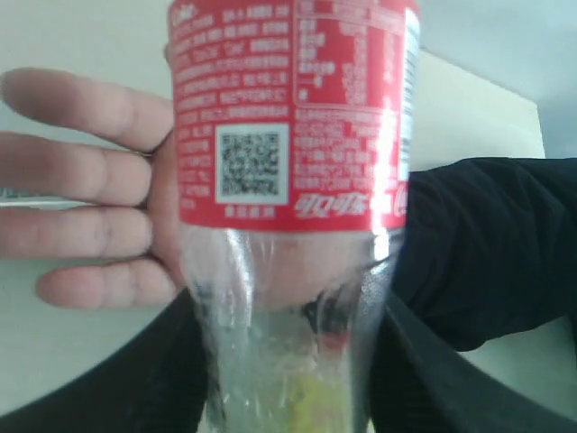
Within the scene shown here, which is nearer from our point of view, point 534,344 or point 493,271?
point 493,271

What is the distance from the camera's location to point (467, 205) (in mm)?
330

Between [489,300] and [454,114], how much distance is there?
10.27 inches

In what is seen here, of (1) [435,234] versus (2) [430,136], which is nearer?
(1) [435,234]

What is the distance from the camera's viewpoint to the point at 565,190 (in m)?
0.378

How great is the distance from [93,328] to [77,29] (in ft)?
0.583

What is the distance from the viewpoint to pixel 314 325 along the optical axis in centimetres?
7.8

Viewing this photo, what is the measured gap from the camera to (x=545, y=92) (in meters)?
0.624

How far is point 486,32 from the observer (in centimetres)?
47.9

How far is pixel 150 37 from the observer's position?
30.1 centimetres

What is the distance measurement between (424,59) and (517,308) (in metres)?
0.287

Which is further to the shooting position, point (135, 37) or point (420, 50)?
point (420, 50)

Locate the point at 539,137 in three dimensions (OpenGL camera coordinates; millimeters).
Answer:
(363, 84, -643)

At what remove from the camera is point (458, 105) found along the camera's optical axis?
0.526 meters

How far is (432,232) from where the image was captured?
0.303 meters

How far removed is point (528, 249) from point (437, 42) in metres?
0.262

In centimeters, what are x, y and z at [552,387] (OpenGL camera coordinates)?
(31.8, -22.9, -53.7)
